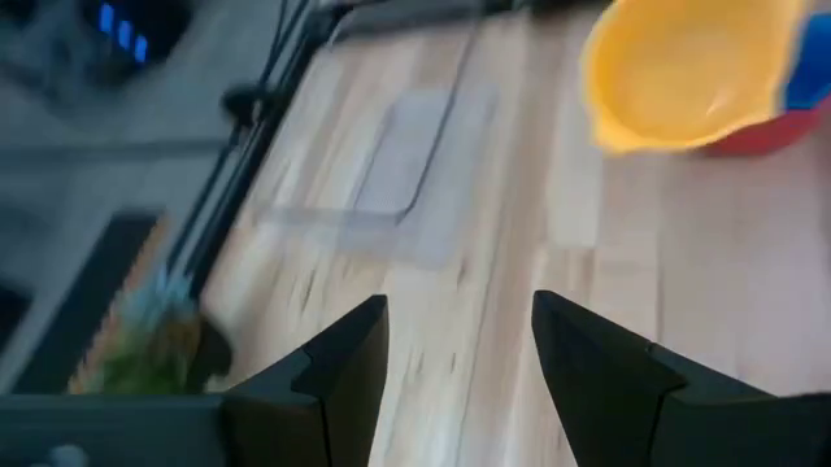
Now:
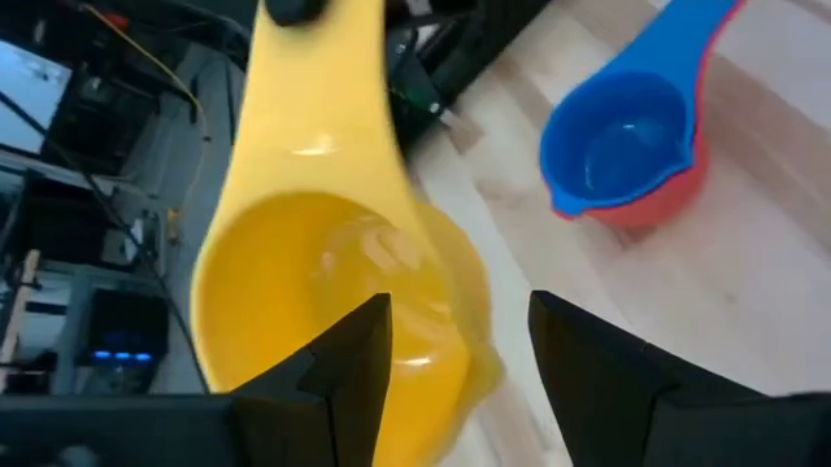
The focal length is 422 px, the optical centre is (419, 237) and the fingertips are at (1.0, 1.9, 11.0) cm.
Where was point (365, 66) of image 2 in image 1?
out of view
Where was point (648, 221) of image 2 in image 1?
[734, 154]
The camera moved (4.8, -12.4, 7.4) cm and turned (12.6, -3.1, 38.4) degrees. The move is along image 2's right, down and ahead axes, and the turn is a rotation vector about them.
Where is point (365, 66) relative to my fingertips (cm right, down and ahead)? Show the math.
Match in image 1: out of view, so can't triangulate
Depth by eye ~ 9.6 cm
Right of the camera = (x - centre x) * depth / focal length = (365 - 419) * 9.6 / 422 = -1.2 cm
Down from the camera = (y - centre y) * depth / focal length = (66 - 237) * 9.6 / 422 = -3.9 cm
From the fingertips = (right, down, depth) - fingertips = (-1.2, -3.9, 9.6) - (1.0, 1.9, 11.0) = (-2.2, -5.8, -1.4) cm
Between the fingers? no
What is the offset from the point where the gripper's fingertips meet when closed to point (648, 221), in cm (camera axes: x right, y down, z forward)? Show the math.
Match in image 1: (734, 154)
Lens distortion: small
Corrected for the turn = (734, 154) rotated by (-12.6, 3.1, -38.4) degrees = (658, 62)
Disparity in y = 62 - 221 = -159 px
Pixels from centre = 62 - 237 = -175 px
Depth = (focal length * move down - pixels from centre * move ahead) / disparity = (422 * (-12.4) - (-175) * 7.4) / (-159) = (-5232.8 - (-1295)) / (-159) = -3937.8 / (-159) = 24.8 cm
Right of the camera = (x - centre x) * depth / focal length = (648 - 419) * 24.8 / 422 = 13.5 cm
Down from the camera = (y - centre y) * depth / focal length = (221 - 237) * 24.8 / 422 = -0.9 cm
From the fingertips = (right, down, depth) - fingertips = (13.5, -0.9, 24.8) - (1.0, 1.9, 11.0) = (12.5, -2.8, 13.8) cm
Between the fingers? no
